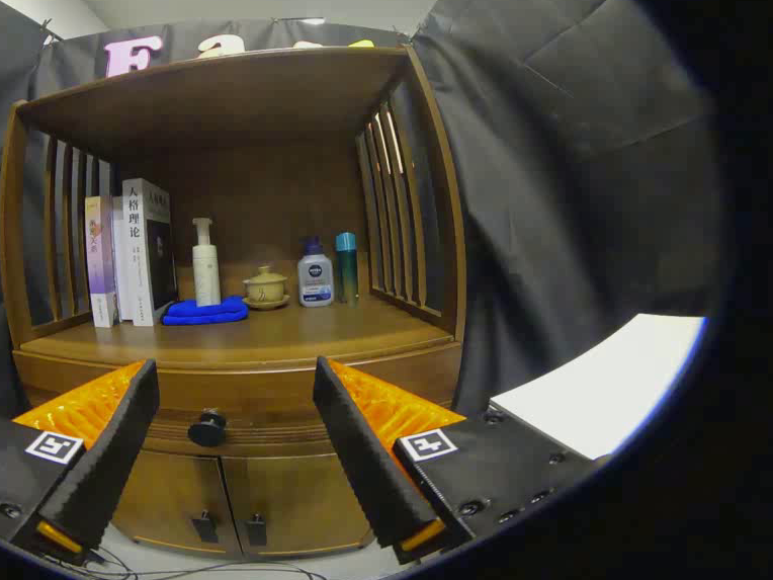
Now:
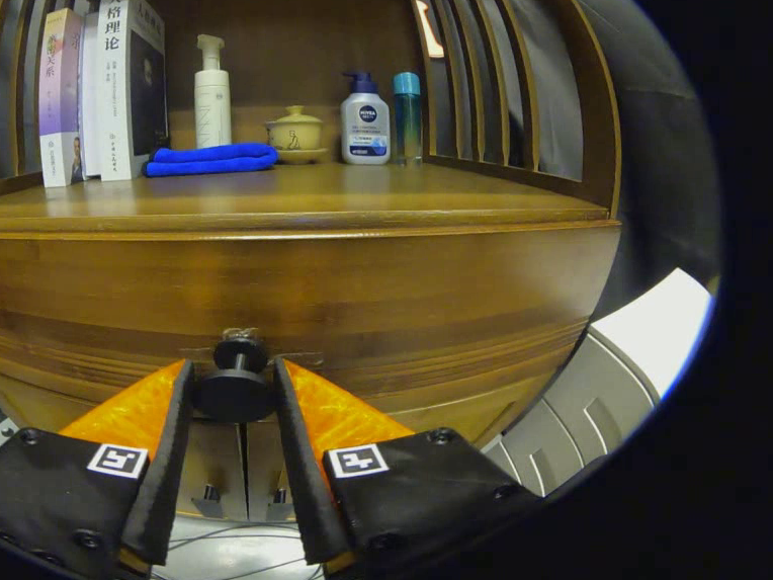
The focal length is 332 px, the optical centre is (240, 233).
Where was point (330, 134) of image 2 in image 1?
[291, 283]
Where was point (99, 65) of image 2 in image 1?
[127, 247]
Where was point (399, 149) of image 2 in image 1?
[340, 293]
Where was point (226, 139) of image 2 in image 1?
[215, 296]
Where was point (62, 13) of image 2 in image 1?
[96, 200]
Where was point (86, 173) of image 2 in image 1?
[122, 318]
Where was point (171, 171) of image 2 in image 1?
[179, 322]
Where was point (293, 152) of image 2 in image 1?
[263, 303]
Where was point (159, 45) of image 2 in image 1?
[166, 217]
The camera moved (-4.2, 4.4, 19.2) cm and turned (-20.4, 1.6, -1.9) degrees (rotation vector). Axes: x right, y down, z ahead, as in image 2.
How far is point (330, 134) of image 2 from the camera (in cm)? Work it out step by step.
Same point in image 1: (291, 283)
Lens distortion: too large to triangulate
Depth ≈ 45.4 cm
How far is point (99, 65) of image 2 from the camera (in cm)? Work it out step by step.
Same point in image 1: (127, 247)
Lens distortion: too large to triangulate
Depth ≈ 27.9 cm
